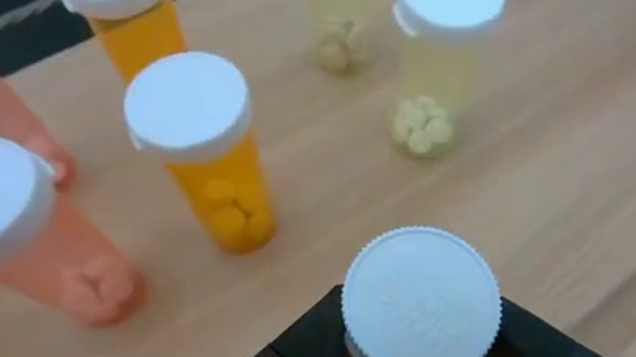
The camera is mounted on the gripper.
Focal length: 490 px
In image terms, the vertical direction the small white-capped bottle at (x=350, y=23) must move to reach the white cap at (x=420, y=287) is down.
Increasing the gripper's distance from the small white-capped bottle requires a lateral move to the right.
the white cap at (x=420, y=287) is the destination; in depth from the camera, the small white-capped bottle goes closer
